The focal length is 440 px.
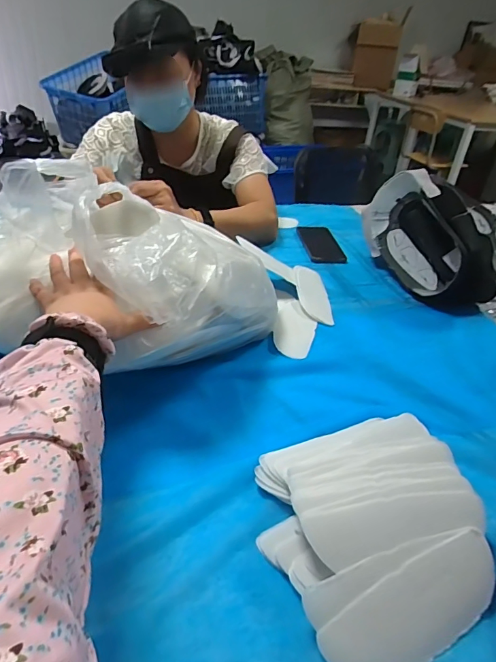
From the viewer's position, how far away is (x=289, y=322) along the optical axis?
69.6 centimetres

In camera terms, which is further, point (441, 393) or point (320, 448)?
point (441, 393)

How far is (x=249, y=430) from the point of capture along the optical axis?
1.665 ft

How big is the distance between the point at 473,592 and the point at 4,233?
0.570 metres

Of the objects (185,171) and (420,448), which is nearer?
(420,448)

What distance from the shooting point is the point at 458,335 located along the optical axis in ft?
2.248

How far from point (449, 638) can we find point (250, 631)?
158 mm

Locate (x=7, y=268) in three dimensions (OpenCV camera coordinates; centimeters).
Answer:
(-27.3, -7.2, 48.1)

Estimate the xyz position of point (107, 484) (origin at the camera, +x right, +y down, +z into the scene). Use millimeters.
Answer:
(-140, 151, 438)

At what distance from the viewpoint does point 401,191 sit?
0.833m

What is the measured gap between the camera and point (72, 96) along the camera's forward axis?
7.665 feet

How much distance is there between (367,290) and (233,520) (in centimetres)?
51.6

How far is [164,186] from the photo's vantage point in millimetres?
728

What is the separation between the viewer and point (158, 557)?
391 mm

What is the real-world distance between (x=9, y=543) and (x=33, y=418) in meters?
0.075

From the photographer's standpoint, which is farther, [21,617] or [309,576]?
[309,576]

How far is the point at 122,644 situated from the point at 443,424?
0.418 m

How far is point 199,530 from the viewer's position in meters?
0.420

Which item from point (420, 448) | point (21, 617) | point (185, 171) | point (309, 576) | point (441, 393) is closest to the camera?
point (21, 617)

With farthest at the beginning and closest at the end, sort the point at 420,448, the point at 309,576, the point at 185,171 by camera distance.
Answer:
1. the point at 185,171
2. the point at 420,448
3. the point at 309,576

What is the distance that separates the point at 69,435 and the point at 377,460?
0.320 m

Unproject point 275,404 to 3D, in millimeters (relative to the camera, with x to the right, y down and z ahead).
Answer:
(33, 89, 548)

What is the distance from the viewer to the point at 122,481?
445 mm
